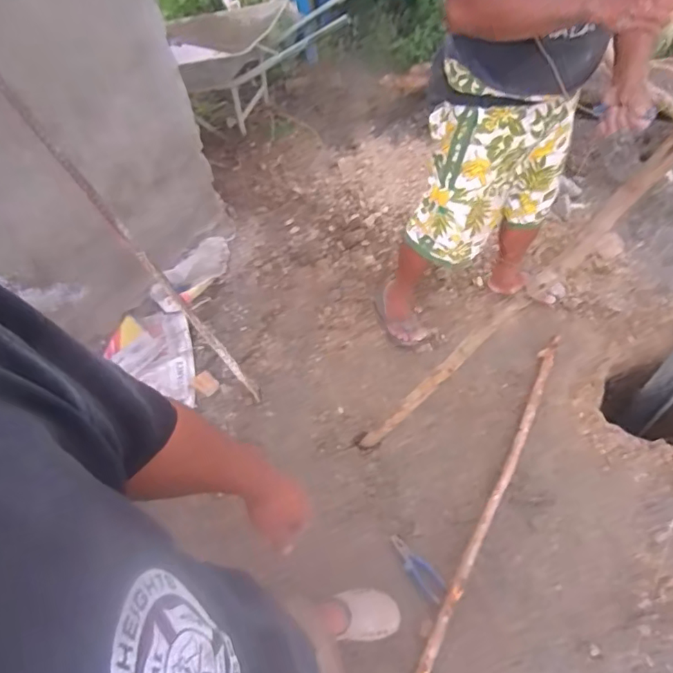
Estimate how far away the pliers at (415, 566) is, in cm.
134.7
